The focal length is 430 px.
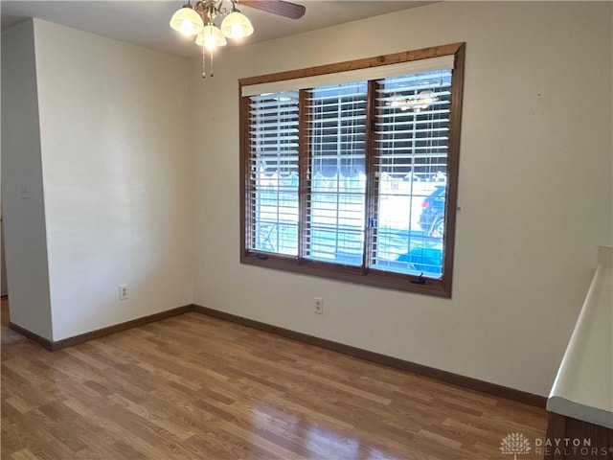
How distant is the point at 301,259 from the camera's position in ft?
11.5

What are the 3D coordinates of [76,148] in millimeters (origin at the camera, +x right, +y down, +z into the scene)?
(-1764, -627, 3307)

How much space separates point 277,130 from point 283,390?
6.60 ft

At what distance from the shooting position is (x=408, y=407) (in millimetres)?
2525

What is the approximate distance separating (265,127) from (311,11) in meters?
1.04

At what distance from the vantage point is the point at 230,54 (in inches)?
148

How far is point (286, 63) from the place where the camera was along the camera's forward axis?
3.40 m

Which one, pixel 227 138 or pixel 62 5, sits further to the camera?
pixel 227 138

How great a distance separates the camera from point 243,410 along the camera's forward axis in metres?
2.47

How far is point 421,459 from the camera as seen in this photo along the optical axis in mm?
2059

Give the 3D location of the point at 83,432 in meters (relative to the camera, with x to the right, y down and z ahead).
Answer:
(-1.16, 1.05, 2.24)

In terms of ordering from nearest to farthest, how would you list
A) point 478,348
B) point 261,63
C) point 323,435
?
point 323,435 → point 478,348 → point 261,63

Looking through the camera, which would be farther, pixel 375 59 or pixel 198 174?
pixel 198 174

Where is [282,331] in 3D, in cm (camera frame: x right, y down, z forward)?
(-21, 86, 366)

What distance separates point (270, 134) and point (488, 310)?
2.15 m

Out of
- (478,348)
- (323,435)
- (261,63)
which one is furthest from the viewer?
(261,63)

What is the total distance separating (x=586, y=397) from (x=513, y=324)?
6.16 ft

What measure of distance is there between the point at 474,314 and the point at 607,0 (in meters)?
1.85

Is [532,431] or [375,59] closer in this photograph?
[532,431]

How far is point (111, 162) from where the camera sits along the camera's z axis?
3.55m

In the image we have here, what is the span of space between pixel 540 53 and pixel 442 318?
5.52 ft

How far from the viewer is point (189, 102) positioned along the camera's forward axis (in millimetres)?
4102

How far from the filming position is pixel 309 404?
2.55 m
